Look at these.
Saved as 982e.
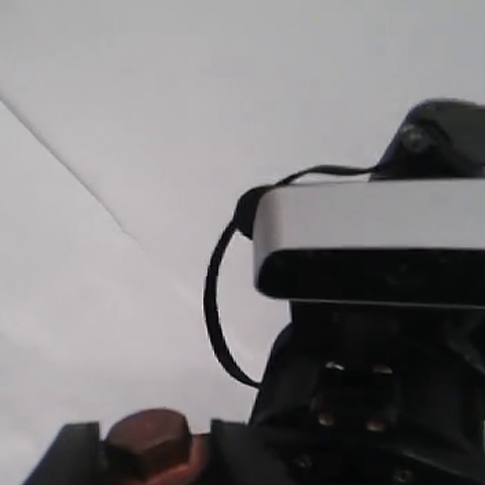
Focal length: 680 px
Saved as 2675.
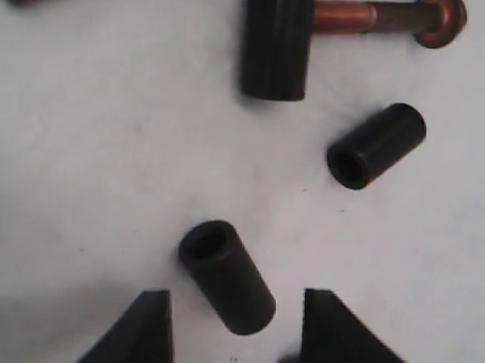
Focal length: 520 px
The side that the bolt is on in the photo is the right.
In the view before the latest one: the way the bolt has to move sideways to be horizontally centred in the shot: right.
